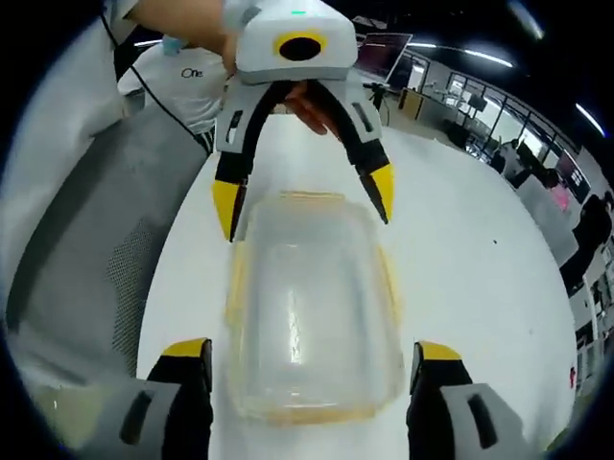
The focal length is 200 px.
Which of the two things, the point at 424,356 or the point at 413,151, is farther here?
the point at 413,151

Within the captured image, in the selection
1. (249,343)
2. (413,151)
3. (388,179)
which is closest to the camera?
(388,179)

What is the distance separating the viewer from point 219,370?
149 mm

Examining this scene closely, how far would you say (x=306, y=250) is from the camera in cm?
23.8

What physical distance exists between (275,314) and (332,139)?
1.372 ft

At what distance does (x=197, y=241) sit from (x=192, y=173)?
0.183 m

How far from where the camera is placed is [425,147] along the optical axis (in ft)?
1.727

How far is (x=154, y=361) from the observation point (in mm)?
137

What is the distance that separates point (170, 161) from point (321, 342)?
370mm

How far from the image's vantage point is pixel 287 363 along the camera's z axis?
0.159 m

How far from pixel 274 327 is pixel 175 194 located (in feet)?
0.925

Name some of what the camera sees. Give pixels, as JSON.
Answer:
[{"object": "white shirt", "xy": [188, 80]}, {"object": "chair", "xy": [86, 248]}]

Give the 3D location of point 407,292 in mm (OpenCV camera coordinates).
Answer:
(118, 58, 216)

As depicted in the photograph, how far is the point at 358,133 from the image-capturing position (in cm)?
13.1

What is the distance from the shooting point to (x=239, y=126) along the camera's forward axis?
12.3 centimetres

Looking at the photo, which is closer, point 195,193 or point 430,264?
point 430,264

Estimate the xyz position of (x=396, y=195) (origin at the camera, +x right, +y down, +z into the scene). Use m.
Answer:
(0.158, -0.087, 0.329)

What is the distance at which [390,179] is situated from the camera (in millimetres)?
145
